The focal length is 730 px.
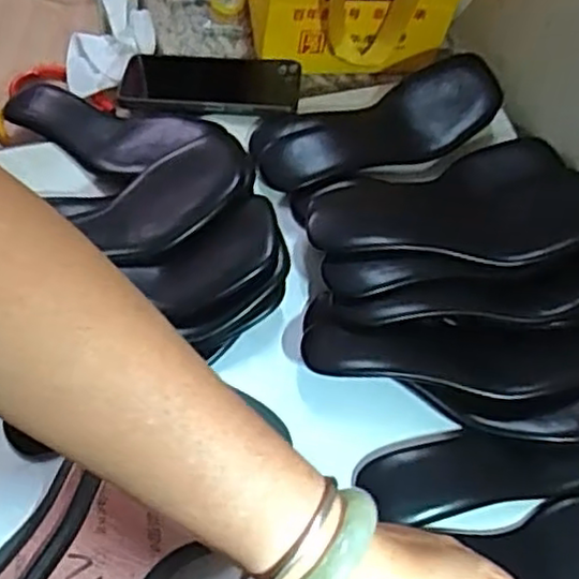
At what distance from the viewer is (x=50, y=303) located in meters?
0.245

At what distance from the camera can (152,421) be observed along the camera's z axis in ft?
0.841

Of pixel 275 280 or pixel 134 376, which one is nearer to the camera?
pixel 134 376

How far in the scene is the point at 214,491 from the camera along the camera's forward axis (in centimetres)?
26.2

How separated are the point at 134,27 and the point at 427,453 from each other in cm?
48.7

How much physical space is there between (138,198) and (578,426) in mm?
355

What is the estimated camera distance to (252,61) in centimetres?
70.2

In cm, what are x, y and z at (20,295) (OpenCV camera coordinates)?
(-9.1, 0.2, 23.9)

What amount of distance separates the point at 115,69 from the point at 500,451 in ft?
1.642

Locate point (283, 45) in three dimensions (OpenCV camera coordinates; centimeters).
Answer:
(-0.9, -22.9, 70.7)

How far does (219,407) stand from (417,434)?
12.23 inches

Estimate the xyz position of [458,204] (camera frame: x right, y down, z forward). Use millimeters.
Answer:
(127, -65, 589)

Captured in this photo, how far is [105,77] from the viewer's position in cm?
70.6

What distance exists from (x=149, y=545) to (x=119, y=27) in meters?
0.503

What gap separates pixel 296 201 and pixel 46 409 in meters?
0.389

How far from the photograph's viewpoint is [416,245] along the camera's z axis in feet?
1.819

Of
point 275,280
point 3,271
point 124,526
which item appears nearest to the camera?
point 3,271

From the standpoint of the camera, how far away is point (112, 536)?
0.448 m

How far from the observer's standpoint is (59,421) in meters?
0.255

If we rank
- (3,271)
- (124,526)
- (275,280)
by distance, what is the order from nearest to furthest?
(3,271) < (124,526) < (275,280)

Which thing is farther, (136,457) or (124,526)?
(124,526)

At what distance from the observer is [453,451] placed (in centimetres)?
53.3
